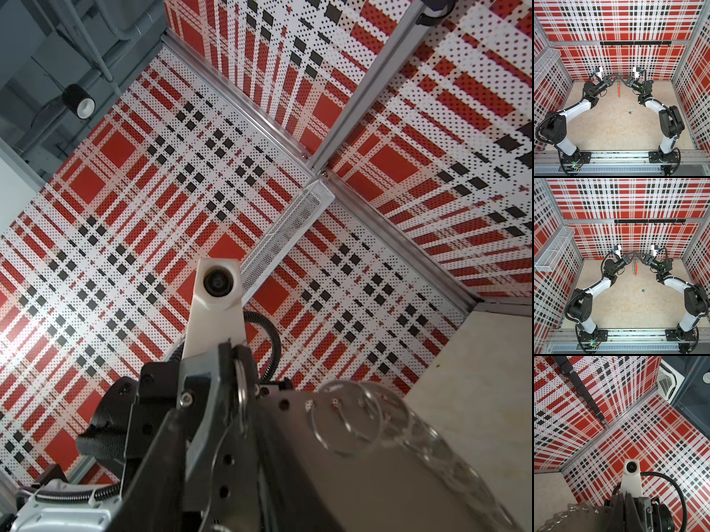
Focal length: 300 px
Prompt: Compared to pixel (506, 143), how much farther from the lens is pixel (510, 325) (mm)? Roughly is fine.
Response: 176 mm

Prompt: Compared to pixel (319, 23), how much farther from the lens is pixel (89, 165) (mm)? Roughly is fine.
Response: 257 mm

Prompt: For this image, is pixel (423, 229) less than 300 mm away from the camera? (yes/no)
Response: no

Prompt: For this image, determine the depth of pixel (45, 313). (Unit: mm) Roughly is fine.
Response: 672 mm

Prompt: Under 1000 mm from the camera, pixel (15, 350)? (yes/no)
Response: yes

